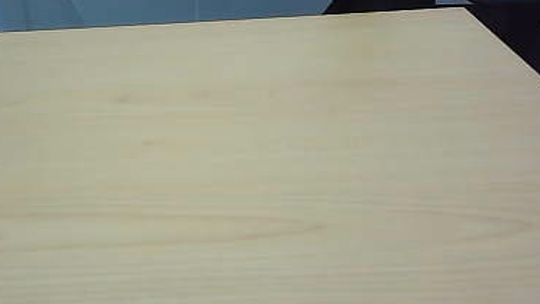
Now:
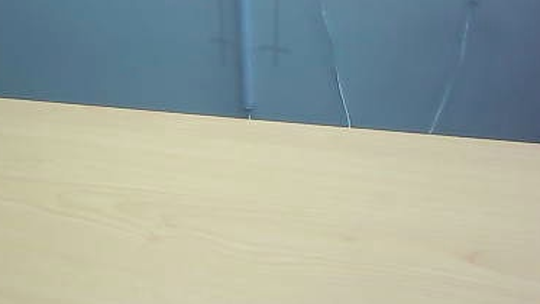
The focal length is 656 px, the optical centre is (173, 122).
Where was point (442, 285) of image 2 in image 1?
[91, 121]
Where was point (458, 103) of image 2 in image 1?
hidden
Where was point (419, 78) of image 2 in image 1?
hidden
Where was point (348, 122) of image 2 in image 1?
hidden
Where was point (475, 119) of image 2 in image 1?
hidden
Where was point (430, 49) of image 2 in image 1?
[171, 17]
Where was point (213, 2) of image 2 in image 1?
out of view
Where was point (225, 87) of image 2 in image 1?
out of view
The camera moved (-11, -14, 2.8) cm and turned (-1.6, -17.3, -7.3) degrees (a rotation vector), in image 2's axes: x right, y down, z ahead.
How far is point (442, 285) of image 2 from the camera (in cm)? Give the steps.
In image 1: (91, 121)
Lens distortion: small
Without the rotation = (91, 121) rotated by (1.6, 17.3, 7.3) degrees = (292, 105)
Shift in y = 105 - 285 = -180 px
Pixels from centre = 105 - 122 = -17 px
Depth = (focal length * move down - pixels from centre * move ahead) / shift = (656 * (-14) - (-17) * 2.8) / (-180) = (-9184 - (-47.6)) / (-180) = -9136.4 / (-180) = 50.8 cm
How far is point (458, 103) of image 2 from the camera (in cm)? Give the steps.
In image 1: hidden, so can't triangulate
Estimated depth ~ 210.8 cm
